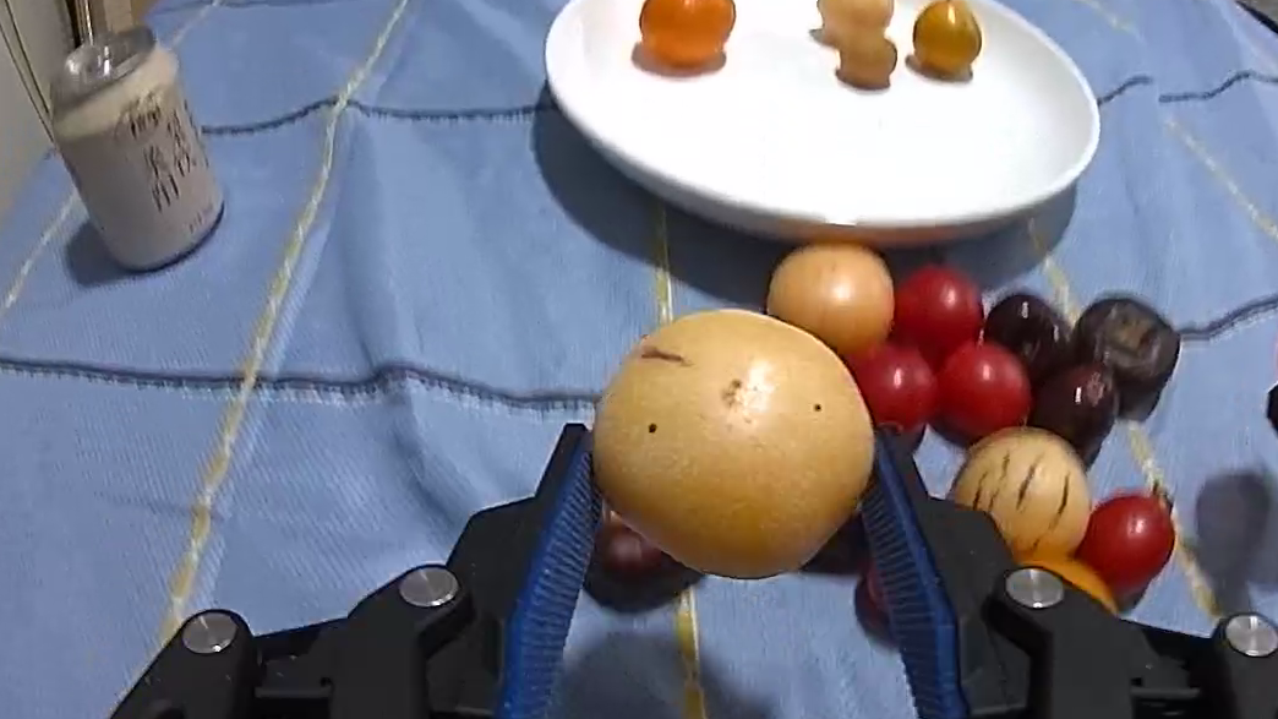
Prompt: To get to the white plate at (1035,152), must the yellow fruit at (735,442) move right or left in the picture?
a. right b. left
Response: a.

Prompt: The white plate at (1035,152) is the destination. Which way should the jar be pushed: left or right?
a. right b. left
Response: a.

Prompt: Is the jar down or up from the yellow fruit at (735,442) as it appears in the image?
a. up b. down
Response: a.

